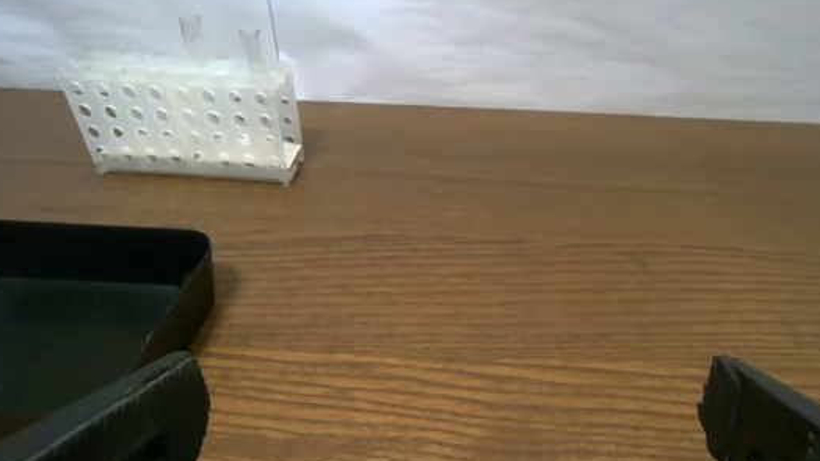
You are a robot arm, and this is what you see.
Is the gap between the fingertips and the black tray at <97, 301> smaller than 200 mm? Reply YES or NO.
NO
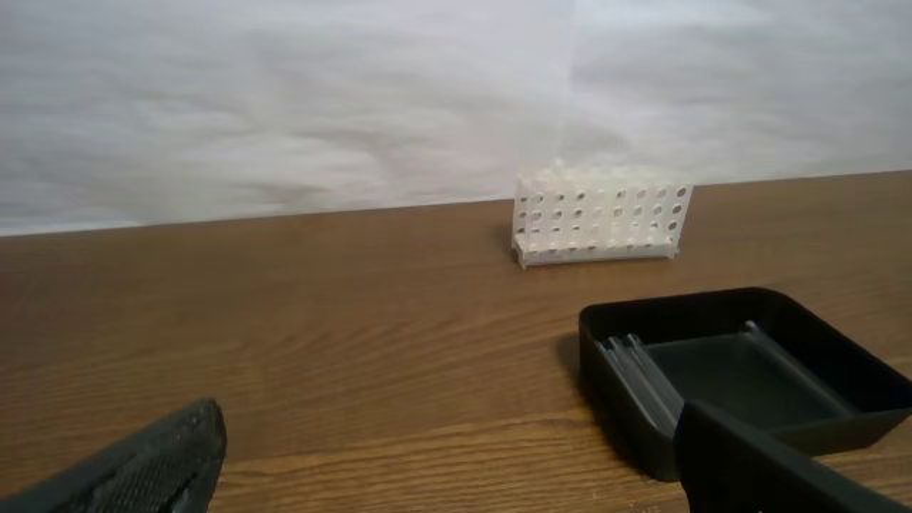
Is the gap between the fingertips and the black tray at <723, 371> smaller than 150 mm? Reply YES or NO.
NO
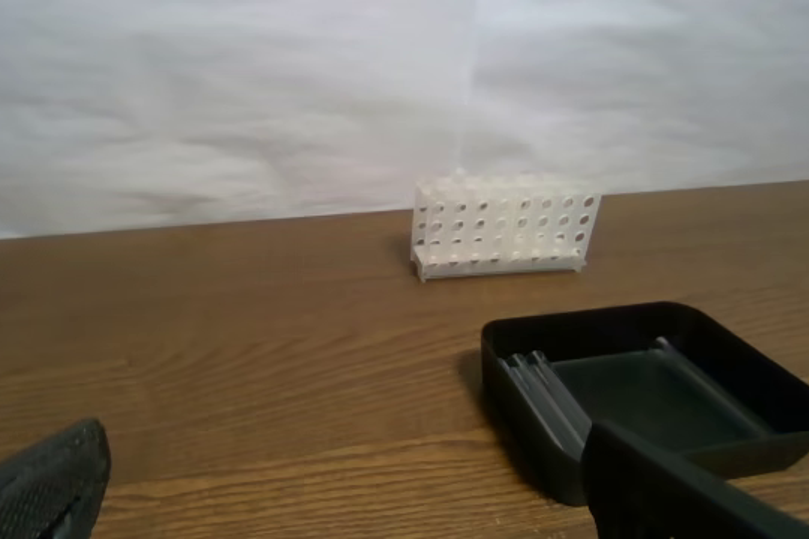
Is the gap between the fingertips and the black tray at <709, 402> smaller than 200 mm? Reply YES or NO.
NO
